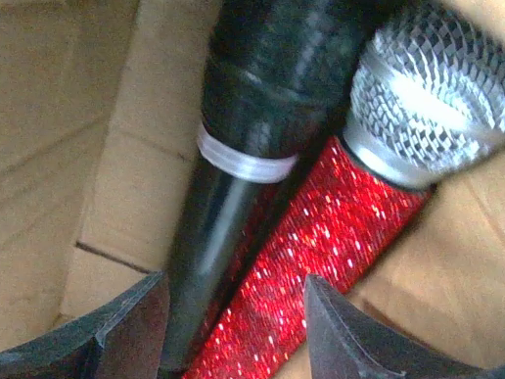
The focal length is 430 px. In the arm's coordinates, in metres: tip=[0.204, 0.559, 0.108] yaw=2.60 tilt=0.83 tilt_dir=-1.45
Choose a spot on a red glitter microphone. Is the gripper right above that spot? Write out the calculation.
Red glitter microphone: at (308, 259)
Going straight down, the gripper lands at: (270, 262)
Offset right in the picture ~ 0.017 m
Offset up in the picture ~ 0.004 m
Picture right, in the arm's axes = (cos(yaw), sin(yaw)) = (cos(2.60), sin(2.60)) = (-0.857, 0.516)
Picture up, in the arm's axes = (-sin(yaw), cos(yaw)) = (-0.516, -0.857)
Move = offset right * picture right + offset up * picture up = 0.017 * (-0.857, 0.516) + 0.004 * (-0.516, -0.857) = (-0.017, 0.005) m
New position = tip + move = (0.204, 0.559) + (-0.017, 0.005) = (0.187, 0.564) m
Length of the move = sqrt((-0.017)**2 + 0.005**2) = 0.018 m
Lined up (within 0.02 m)? 0.018 < 0.02, so yes
